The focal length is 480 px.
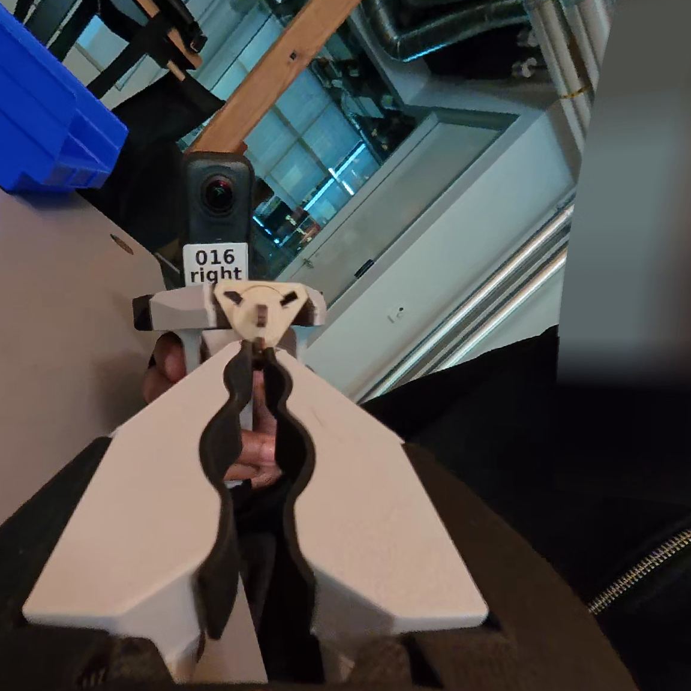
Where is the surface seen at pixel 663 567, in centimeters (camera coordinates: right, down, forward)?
(15.9, 11.6, 26.8)

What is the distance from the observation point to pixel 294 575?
34.6 centimetres

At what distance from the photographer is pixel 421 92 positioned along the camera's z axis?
14.501 ft

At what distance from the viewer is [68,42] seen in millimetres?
2191

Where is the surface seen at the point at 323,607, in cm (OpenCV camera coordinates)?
(-0.4, 3.9, 6.8)

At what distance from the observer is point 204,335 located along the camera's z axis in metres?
0.186

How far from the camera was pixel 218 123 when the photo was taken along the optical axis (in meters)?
2.706

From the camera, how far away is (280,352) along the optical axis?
12.6 centimetres

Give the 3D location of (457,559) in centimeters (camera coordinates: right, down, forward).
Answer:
(1.6, 3.2, 7.3)

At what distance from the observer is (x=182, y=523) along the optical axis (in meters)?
0.071

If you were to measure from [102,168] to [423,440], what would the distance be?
1.548 ft

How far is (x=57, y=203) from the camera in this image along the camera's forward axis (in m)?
0.487

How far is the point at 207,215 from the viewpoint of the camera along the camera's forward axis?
283 mm
